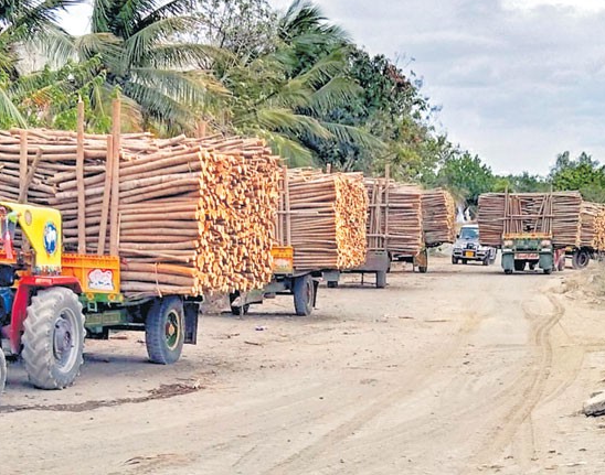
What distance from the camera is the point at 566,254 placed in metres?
50.3

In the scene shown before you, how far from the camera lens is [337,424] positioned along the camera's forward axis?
10.6 meters

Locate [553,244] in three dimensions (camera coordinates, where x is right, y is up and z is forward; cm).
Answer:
(954, -25, 4239)

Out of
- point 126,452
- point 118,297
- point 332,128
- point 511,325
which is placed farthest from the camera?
point 332,128

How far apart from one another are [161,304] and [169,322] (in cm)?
52

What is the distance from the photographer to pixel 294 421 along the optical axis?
10.7 metres

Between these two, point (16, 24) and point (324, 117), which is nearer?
point (16, 24)

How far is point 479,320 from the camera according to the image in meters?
22.3

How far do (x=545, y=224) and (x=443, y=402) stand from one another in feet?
102

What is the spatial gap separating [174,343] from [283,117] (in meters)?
22.1

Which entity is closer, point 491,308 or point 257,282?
point 257,282

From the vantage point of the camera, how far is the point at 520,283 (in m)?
35.6

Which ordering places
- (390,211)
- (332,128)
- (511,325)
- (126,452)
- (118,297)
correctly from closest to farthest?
(126,452), (118,297), (511,325), (390,211), (332,128)

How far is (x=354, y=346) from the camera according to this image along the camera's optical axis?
57.6 feet

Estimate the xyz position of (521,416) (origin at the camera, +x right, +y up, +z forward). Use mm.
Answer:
(2176, -1776, 11086)

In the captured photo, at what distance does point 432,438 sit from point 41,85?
48.9 feet

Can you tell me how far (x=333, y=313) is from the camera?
23.9 m

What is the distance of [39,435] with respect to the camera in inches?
381

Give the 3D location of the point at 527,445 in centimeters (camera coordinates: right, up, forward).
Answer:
(189, -176, 942)

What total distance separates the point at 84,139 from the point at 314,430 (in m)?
5.56

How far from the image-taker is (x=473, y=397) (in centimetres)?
1237

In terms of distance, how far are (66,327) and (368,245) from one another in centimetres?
2082

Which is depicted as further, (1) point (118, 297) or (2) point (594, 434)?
(1) point (118, 297)
